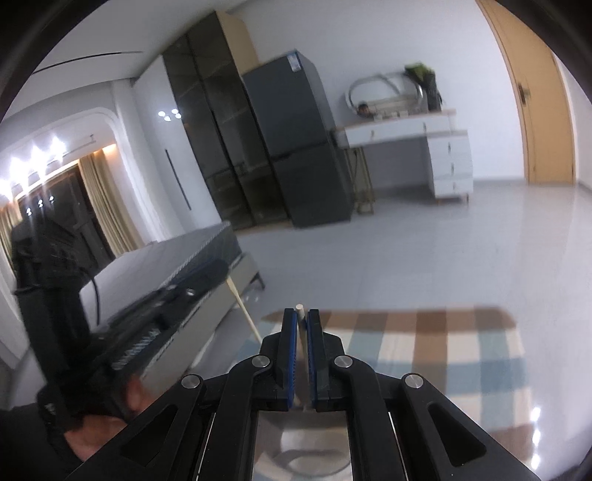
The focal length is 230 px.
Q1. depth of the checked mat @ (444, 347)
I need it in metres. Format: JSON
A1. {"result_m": 0.32}

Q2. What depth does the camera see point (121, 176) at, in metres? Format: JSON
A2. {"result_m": 2.84}

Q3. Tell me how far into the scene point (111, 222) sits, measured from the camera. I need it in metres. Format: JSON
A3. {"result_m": 3.05}

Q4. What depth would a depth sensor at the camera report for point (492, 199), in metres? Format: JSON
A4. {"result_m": 1.36}

